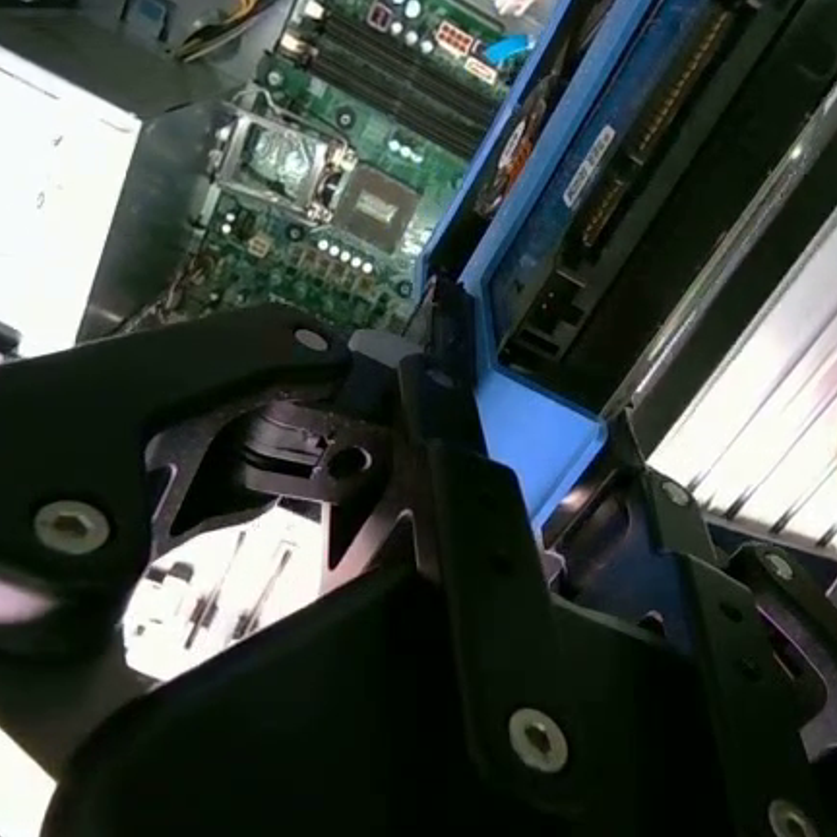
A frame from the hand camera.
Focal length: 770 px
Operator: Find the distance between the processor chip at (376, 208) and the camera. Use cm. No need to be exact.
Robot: Approx. 46 cm.
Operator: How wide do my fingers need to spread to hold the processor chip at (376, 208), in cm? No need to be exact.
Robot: Approx. 4 cm.
